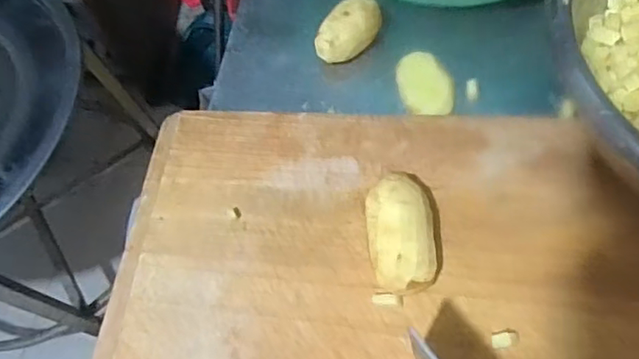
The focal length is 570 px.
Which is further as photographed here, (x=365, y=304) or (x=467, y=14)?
(x=467, y=14)

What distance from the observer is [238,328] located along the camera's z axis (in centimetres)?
44.0

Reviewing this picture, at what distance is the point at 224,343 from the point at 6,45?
76.3cm

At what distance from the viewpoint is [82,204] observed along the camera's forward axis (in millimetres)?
1267

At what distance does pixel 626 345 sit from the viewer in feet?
1.26

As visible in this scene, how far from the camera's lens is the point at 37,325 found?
1206 mm

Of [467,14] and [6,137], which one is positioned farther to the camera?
[6,137]

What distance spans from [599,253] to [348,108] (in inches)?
10.02

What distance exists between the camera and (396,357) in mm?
414

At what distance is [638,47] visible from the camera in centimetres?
43.8

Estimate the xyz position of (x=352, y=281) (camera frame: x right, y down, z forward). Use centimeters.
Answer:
(2.6, 7.7, 44.2)

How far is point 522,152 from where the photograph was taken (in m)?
0.47

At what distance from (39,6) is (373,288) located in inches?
30.66

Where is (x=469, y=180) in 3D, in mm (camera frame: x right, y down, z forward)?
(125, 1, 466)

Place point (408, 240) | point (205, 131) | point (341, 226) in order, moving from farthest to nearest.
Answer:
1. point (205, 131)
2. point (341, 226)
3. point (408, 240)

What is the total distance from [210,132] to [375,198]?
6.83 inches

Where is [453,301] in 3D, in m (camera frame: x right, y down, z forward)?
(0.101, 0.091, 0.424)

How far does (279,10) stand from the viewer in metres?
0.60

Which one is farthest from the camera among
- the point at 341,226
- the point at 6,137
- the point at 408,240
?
the point at 6,137

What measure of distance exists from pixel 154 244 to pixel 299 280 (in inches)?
4.82

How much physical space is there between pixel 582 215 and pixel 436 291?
0.13 meters

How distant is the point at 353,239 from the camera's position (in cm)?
45.6

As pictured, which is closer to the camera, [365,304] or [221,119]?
[365,304]
